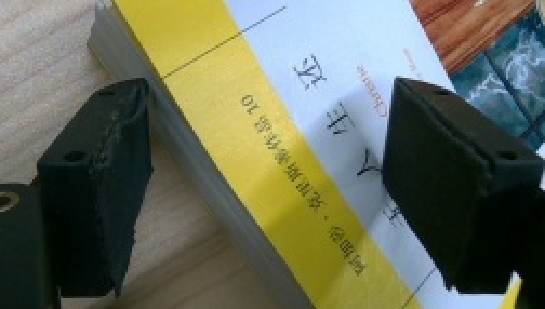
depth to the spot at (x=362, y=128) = 10 cm
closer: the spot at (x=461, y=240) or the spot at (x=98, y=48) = The spot at (x=461, y=240)
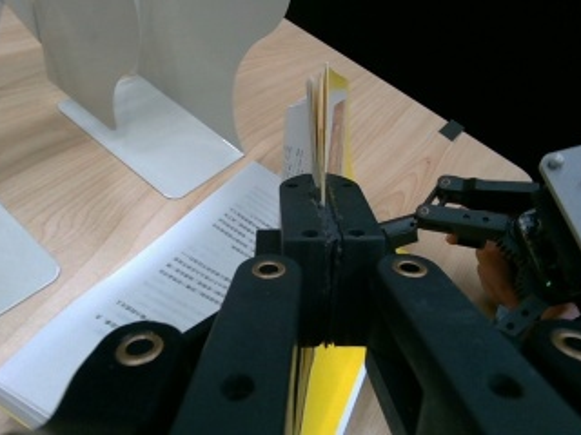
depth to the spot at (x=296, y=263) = 8 cm
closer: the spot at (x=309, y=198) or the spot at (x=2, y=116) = The spot at (x=309, y=198)
